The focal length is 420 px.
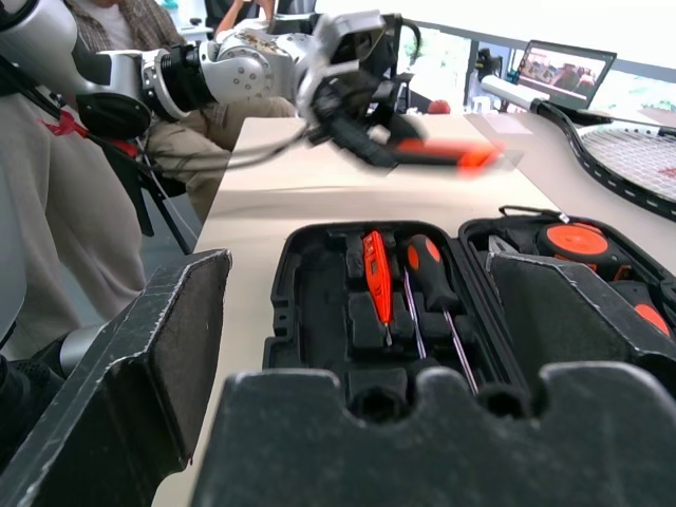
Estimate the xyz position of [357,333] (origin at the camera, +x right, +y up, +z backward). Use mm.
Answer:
(16, -53, -272)

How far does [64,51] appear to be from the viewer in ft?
1.07

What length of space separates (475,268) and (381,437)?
0.29 meters

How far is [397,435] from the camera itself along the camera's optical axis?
0.04m

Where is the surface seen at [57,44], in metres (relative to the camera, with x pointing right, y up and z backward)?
(-0.214, 0.160, -0.320)

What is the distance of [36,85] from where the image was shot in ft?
1.12

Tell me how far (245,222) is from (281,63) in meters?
0.16

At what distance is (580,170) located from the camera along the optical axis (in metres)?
0.53

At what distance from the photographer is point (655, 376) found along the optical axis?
57mm

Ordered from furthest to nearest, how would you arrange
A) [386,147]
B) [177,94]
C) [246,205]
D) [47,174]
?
[47,174] > [246,205] > [177,94] > [386,147]

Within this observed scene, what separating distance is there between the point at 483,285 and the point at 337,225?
0.13 meters

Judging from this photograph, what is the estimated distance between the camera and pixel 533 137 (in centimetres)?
64.4

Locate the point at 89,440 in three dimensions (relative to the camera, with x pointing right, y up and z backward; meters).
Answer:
(-0.032, -0.025, -0.054)

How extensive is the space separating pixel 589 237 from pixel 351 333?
0.22m

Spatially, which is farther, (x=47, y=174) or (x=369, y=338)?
(x=47, y=174)

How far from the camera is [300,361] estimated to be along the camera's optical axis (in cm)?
25.1

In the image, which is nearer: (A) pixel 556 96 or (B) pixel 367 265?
(B) pixel 367 265

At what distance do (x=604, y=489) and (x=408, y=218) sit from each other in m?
0.41

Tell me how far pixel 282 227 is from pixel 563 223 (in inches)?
10.23

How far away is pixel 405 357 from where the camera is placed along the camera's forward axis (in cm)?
26.2

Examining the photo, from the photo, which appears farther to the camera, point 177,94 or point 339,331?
point 177,94

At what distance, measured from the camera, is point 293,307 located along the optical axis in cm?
28.2

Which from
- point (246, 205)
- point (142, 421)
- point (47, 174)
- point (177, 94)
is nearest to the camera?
point (142, 421)
